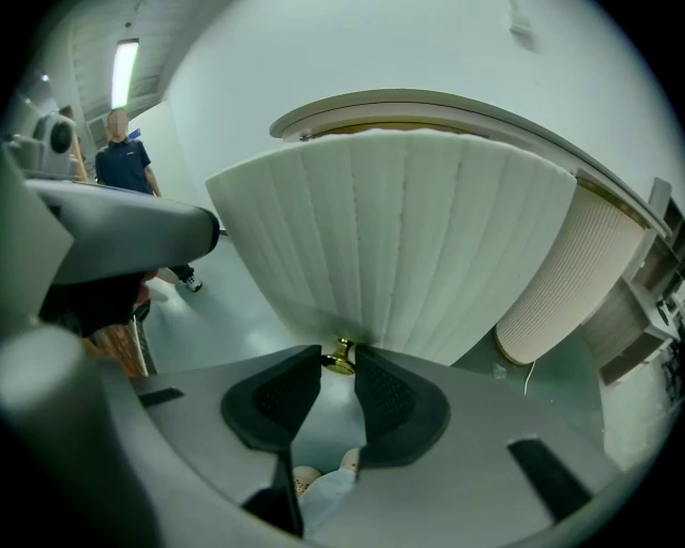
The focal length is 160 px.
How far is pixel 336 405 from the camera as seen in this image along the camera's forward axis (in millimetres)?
472

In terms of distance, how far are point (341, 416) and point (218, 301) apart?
1.028 m

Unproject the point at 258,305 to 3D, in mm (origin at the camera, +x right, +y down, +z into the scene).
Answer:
(-506, 208, 904)

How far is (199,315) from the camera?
853 mm

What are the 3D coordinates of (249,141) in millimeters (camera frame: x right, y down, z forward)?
(-635, -891, 846)

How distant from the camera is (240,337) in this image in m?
0.737

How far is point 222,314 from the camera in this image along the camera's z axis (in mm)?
861

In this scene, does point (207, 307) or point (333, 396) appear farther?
point (207, 307)

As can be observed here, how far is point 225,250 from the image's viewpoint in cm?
150.4

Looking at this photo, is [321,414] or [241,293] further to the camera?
[241,293]

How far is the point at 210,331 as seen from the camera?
0.763 meters

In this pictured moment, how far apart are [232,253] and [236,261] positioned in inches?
8.38

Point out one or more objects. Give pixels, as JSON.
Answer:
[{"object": "small brass knob", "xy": [339, 358]}, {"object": "person", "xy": [123, 161]}]

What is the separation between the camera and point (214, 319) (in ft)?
2.715

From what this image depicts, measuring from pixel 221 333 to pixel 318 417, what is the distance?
695 mm

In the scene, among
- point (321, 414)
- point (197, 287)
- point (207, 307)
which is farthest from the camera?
point (197, 287)

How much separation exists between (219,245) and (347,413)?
6.679 ft

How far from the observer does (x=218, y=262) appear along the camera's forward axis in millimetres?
1337
